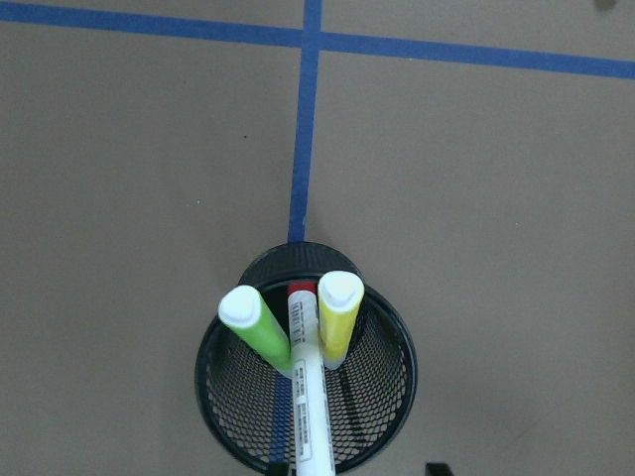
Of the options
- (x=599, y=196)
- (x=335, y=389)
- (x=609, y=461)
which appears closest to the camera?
(x=335, y=389)

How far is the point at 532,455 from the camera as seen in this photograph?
0.990 feet

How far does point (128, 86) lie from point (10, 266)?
0.126m

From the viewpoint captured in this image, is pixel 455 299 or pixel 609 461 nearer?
pixel 455 299

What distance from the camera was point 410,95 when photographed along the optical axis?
0.265m

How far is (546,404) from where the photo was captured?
29.7 centimetres

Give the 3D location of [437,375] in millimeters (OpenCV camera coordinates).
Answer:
(76, 88, 291)

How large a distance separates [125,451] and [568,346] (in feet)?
0.946

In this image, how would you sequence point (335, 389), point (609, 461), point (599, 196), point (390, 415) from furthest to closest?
point (609, 461) > point (599, 196) > point (335, 389) > point (390, 415)

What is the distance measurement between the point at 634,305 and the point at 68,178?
1.162ft

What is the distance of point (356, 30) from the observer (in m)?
0.259

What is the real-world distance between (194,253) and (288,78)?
0.115 m

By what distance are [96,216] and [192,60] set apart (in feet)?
0.345

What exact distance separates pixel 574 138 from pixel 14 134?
325mm

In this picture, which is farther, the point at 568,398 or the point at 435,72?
the point at 568,398

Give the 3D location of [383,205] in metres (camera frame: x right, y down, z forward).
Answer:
(0.039, -0.018, 0.273)

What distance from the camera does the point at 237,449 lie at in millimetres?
188

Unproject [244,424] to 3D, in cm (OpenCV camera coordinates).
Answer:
(-3.3, 8.4, 20.4)

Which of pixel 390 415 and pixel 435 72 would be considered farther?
pixel 435 72

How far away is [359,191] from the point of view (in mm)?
271

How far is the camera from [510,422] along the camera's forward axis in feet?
0.977

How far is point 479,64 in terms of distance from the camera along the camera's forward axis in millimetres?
265

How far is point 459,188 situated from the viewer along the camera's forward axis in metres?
0.274
